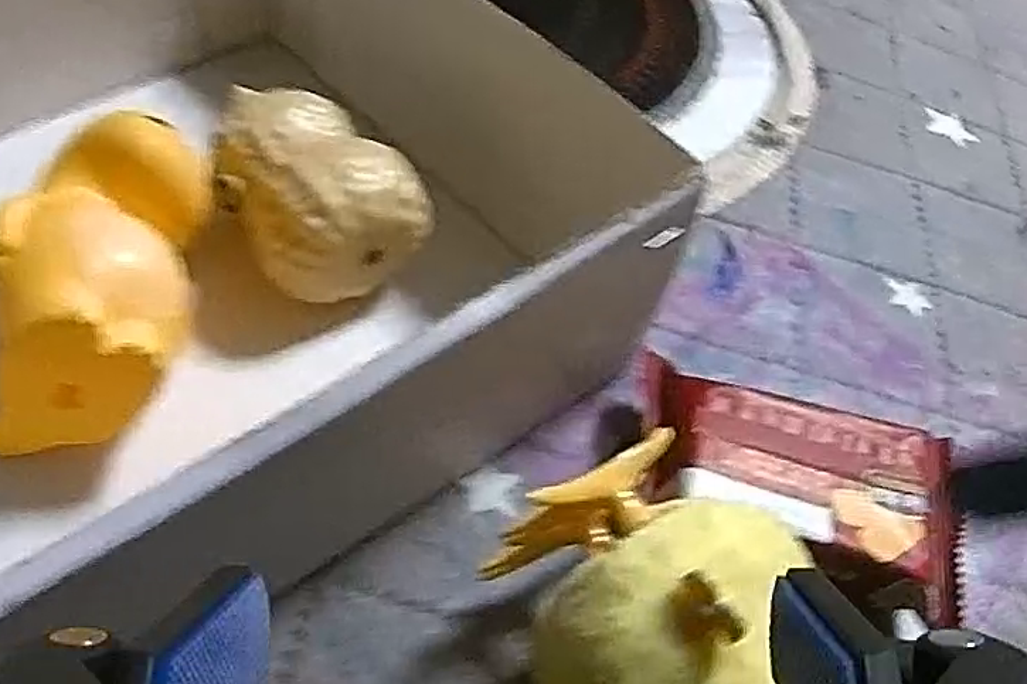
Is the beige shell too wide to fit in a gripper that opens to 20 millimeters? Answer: yes
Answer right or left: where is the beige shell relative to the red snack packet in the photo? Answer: left
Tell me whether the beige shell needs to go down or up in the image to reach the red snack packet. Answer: down
